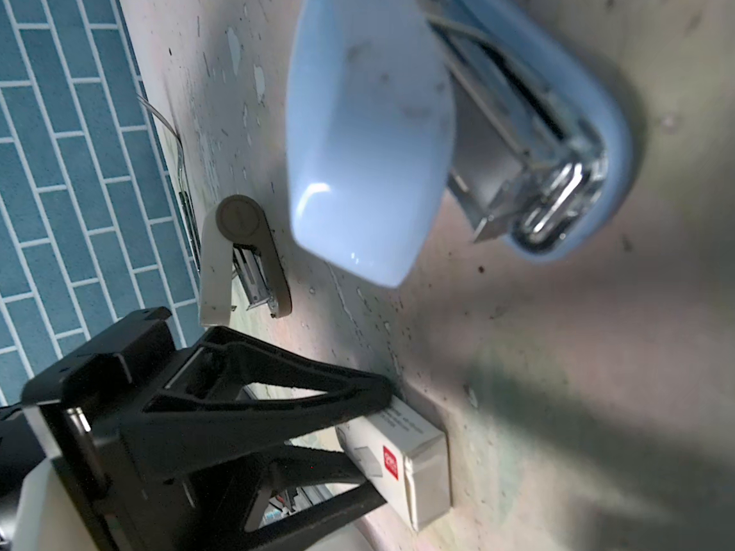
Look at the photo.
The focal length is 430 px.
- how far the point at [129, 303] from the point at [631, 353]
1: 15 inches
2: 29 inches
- 2
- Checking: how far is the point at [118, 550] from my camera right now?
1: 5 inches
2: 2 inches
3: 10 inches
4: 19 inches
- 1
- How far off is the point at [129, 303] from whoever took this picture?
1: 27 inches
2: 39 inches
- 1
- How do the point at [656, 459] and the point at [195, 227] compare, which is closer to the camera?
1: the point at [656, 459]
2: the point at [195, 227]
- 1
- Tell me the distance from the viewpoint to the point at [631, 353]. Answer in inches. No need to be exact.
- 3 inches
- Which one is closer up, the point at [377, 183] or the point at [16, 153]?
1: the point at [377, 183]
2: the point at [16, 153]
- 1
